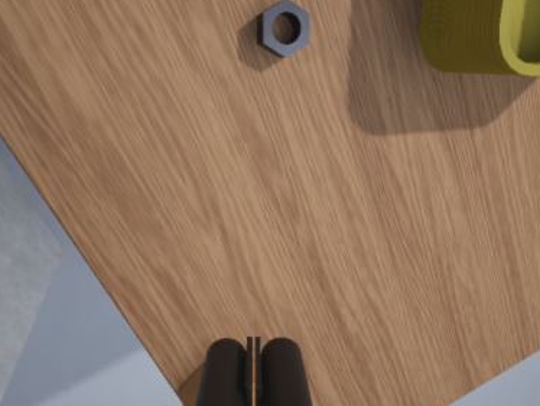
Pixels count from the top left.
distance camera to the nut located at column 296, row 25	220 mm.
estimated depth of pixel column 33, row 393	1258 mm.
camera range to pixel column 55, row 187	218 mm.
